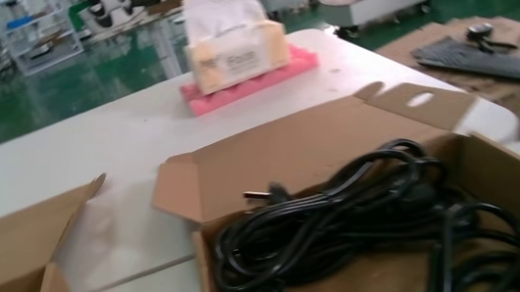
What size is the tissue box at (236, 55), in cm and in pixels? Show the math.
Physical size ~ 15.9 cm
Endpoints: (193, 72), (285, 37)
Size in pixels = sqrt((285 - 193)**2 + (72 - 37)**2) = 98 px
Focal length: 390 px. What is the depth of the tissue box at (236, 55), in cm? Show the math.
Distance from the camera = focal length * physical size / size in pixels = 390 * 15.9 / 98 = 63.3 cm
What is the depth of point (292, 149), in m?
0.43
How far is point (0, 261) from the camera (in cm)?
42.6
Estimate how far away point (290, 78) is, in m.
0.66
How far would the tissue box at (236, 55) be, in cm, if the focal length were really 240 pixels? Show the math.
Distance from the camera = focal length * physical size / size in pixels = 240 * 15.9 / 98 = 38.9 cm
